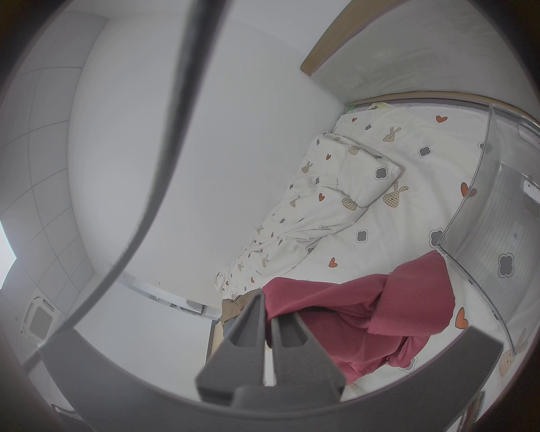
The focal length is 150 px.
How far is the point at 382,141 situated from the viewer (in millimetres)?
451

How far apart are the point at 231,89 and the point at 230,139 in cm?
33.4

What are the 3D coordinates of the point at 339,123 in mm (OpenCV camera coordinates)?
(471, -624, 817)

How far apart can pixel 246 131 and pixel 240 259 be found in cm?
100.7

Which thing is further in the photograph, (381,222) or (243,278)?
(243,278)

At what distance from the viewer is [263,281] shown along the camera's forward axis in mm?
890

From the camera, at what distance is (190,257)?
1444 mm

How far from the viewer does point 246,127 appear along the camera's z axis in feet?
2.864

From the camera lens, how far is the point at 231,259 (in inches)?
57.49

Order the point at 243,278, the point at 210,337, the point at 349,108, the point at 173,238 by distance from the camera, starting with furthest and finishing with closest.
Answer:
the point at 210,337 → the point at 173,238 → the point at 243,278 → the point at 349,108

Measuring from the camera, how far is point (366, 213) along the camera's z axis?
1.415ft

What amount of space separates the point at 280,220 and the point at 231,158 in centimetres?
55.5

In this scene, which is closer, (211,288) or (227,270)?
(227,270)

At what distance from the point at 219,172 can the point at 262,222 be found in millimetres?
533

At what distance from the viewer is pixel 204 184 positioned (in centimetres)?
105.3

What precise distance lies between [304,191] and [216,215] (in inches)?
30.48

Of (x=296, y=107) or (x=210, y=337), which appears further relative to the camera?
(x=210, y=337)

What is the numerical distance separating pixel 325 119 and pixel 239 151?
0.643m

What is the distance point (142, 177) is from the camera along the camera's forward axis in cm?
97.1

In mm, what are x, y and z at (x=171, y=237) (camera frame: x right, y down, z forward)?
(-984, 206, 1299)

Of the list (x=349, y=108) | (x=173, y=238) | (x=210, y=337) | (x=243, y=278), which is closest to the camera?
(x=349, y=108)

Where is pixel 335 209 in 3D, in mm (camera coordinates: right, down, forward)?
(236, -25, 490)

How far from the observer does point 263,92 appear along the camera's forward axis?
2.505 feet
